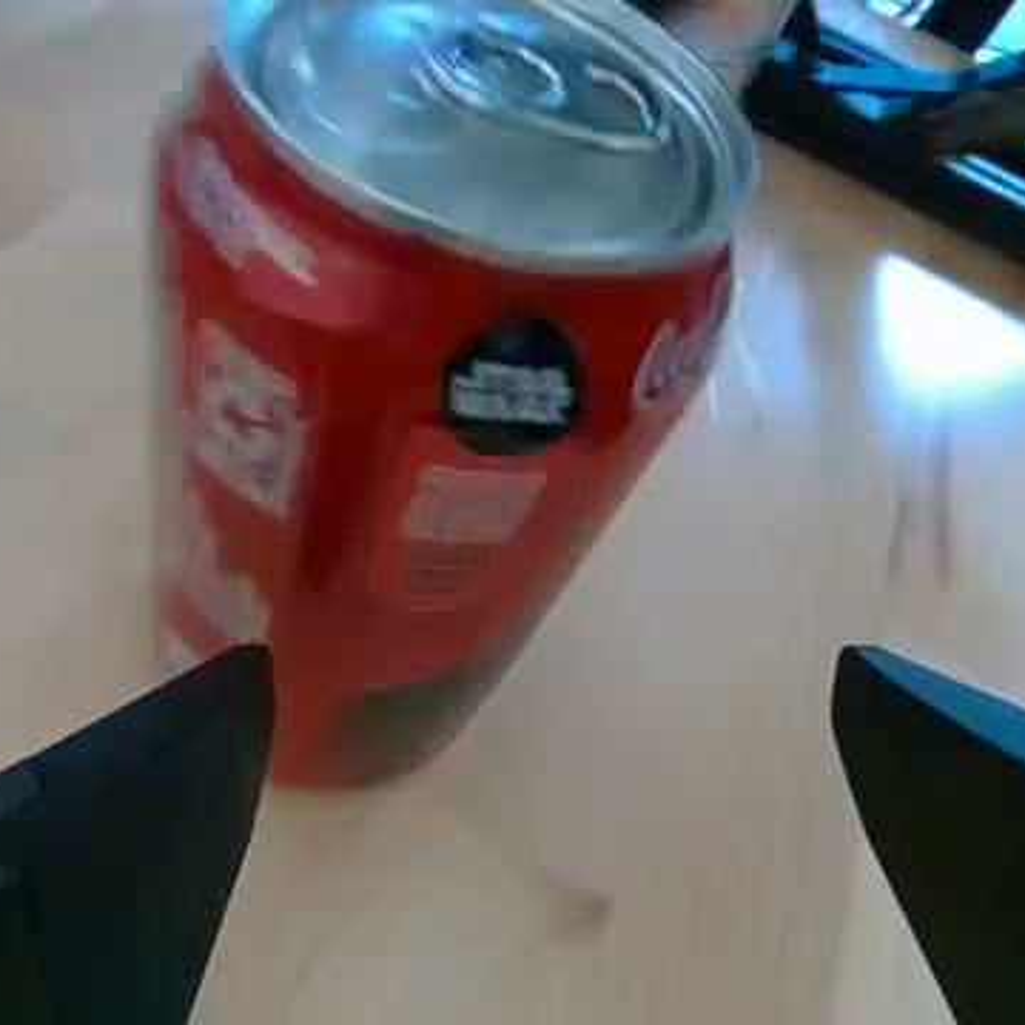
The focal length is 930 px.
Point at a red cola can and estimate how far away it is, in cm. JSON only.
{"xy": [451, 172], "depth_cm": 8.6}
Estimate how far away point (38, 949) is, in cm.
6.0
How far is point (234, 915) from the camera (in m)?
0.152
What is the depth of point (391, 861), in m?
0.164
